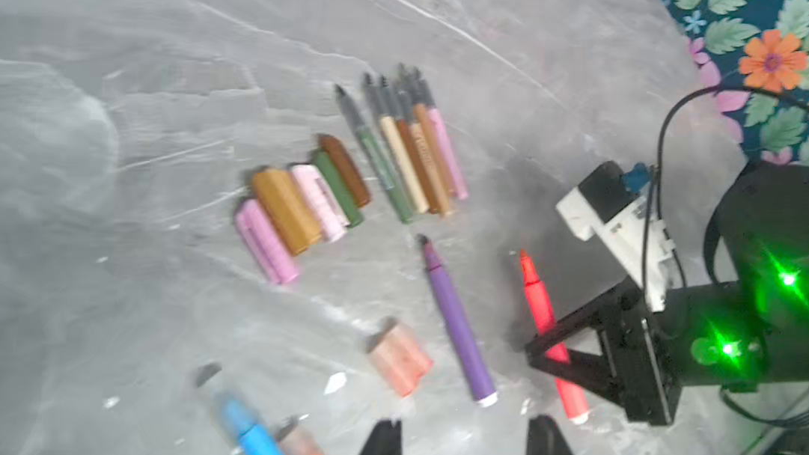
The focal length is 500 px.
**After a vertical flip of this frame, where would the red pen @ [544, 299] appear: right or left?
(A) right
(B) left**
A

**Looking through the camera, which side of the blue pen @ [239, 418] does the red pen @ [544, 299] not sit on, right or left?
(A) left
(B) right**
A

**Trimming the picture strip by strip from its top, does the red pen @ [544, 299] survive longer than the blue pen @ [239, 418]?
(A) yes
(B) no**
B

